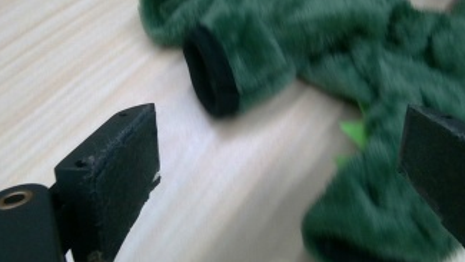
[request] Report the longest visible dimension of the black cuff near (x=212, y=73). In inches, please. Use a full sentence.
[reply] Taking its longest dimension, the black cuff near (x=212, y=73) measures about 1.9 in.
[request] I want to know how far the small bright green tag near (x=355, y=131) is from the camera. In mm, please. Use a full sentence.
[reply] The small bright green tag near (x=355, y=131) is at a depth of 173 mm.
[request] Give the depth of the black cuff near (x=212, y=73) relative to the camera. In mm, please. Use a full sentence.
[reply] From the lens, the black cuff near (x=212, y=73) is about 157 mm away.
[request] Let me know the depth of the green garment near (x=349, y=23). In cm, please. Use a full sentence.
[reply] The green garment near (x=349, y=23) lies at roughly 16.9 cm from the camera.
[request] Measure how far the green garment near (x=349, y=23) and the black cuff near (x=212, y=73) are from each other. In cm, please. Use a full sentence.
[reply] The Euclidean distance from the green garment near (x=349, y=23) to the black cuff near (x=212, y=73) measures 7.9 cm.
